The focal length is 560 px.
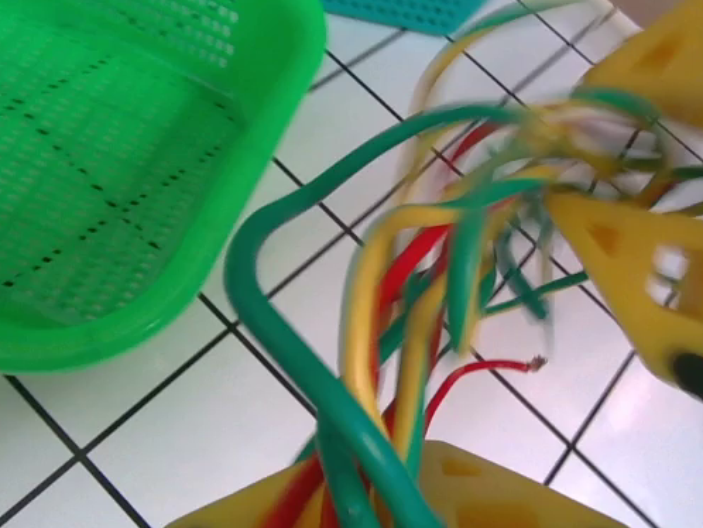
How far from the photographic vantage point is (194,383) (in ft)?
1.039

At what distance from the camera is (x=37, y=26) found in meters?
0.385

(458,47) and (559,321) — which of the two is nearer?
(559,321)

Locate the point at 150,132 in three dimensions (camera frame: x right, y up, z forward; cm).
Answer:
(-13.0, 8.6, 37.1)

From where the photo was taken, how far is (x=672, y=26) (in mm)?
88

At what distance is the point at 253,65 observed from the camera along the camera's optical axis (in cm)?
36.5

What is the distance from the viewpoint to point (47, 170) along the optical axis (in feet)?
1.138

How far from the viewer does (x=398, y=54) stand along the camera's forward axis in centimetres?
45.0

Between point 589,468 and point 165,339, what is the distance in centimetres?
26.9

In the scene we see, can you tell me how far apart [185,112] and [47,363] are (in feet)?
0.709

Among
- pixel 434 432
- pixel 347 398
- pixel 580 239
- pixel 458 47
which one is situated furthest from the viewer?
pixel 458 47

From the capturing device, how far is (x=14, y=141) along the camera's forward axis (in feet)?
1.149

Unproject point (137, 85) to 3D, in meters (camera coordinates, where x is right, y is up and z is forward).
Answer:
(-0.143, 0.119, 0.382)

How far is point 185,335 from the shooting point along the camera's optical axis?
0.326 m

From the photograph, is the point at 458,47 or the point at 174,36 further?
the point at 458,47

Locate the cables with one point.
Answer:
[412,254]

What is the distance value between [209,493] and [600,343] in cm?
27.0

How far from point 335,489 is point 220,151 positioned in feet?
1.118
